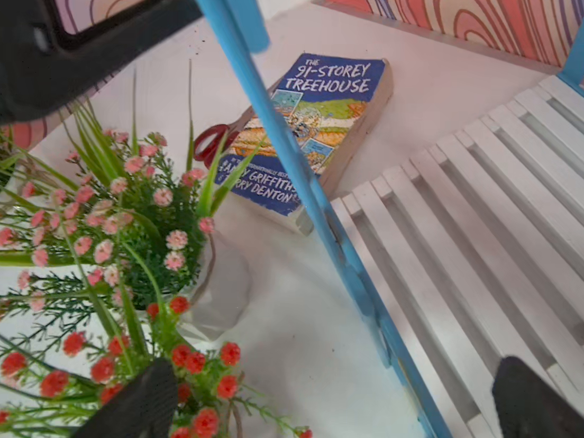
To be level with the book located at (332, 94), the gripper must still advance 34 cm.
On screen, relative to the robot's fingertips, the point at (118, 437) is lower.
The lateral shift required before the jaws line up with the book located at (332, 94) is 1 cm left.
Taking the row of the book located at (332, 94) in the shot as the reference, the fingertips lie below it.
